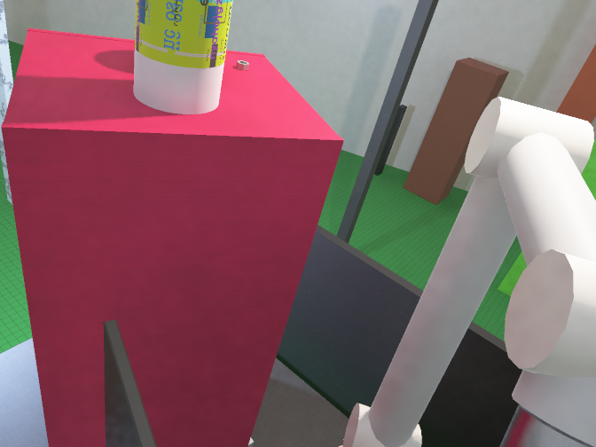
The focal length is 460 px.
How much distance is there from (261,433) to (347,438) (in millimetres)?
179

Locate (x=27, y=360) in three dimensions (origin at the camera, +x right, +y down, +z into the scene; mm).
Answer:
(-494, 250, 811)

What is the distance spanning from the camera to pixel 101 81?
1.324ft

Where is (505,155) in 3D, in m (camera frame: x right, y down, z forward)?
(0.210, -0.069, 0.478)

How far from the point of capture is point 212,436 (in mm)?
647

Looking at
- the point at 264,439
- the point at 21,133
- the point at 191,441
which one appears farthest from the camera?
the point at 264,439

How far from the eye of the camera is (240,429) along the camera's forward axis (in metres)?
0.663

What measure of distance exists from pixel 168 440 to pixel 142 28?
0.519 metres

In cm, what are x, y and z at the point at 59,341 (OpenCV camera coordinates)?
(-23.3, 11.6, 43.6)

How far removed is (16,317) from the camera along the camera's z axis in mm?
1706

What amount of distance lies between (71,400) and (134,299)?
16.2cm

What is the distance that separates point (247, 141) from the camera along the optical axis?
14.92 inches

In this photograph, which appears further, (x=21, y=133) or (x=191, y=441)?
(x=191, y=441)

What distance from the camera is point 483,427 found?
2.555ft

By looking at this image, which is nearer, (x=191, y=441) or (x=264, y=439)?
(x=191, y=441)

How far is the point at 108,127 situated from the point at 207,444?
50.7cm

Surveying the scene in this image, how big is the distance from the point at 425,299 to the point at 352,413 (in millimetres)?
260

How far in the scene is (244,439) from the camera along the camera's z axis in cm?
68.5

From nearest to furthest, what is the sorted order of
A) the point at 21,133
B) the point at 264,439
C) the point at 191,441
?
the point at 21,133, the point at 191,441, the point at 264,439

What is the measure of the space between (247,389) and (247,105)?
375mm

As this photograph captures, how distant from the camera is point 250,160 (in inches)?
15.42

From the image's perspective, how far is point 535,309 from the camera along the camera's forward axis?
329 millimetres
